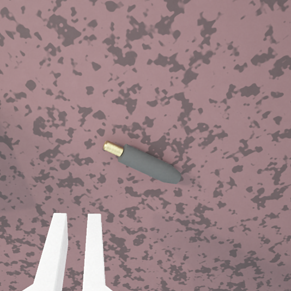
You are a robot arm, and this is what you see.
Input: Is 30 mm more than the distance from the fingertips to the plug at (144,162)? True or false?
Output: False
